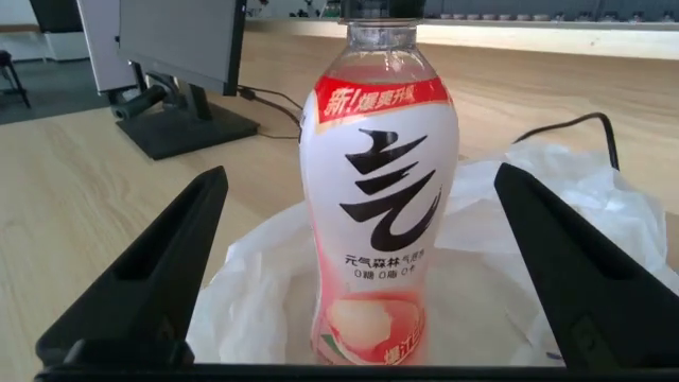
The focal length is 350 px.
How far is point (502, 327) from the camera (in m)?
0.232
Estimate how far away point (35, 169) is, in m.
0.468
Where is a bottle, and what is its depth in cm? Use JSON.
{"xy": [380, 134], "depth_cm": 11.4}
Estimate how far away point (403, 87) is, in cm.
11.6
